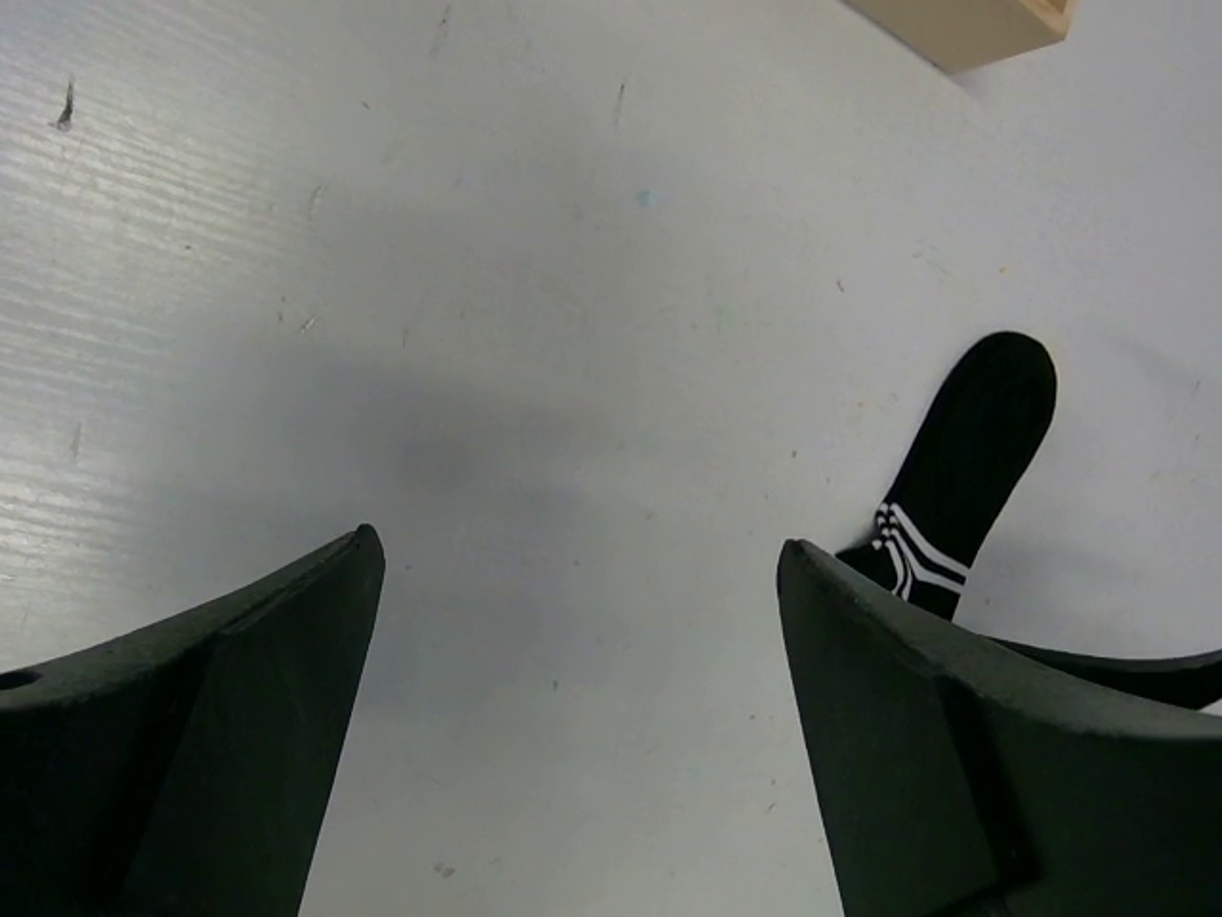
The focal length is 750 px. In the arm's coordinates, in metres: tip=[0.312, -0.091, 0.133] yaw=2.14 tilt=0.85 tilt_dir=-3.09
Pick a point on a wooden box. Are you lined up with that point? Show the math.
Wooden box: at (957, 33)
Where the gripper would land if lowered vertically: (418, 459)
Error right in the picture ≈ 0.222 m
Error up in the picture ≈ 0.169 m
Picture right, in the arm's axes = (cos(yaw), sin(yaw)) = (cos(2.14), sin(2.14)) = (-0.539, 0.842)
Picture up, in the arm's axes = (-sin(yaw), cos(yaw)) = (-0.842, -0.539)
Move = error right · picture right + error up · picture up = 0.222 · (-0.539, 0.842) + 0.169 · (-0.842, -0.539) = (-0.262, 0.096) m
New position = tip + move = (0.312, -0.091) + (-0.262, 0.096) = (0.050, 0.005) m
Distance to move = √((-0.262)² + 0.096²) = 0.279 m
Lined up (within 0.02 m)? 0.279 ≥ 0.02, so no
